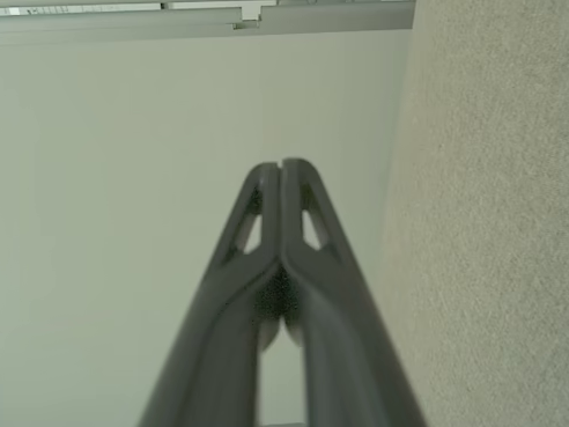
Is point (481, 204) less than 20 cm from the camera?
No.
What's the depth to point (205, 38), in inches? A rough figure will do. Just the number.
28
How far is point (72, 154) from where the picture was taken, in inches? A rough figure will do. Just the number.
32
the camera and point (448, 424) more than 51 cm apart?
No.
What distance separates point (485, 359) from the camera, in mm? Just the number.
318
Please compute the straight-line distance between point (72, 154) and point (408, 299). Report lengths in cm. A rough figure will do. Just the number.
55
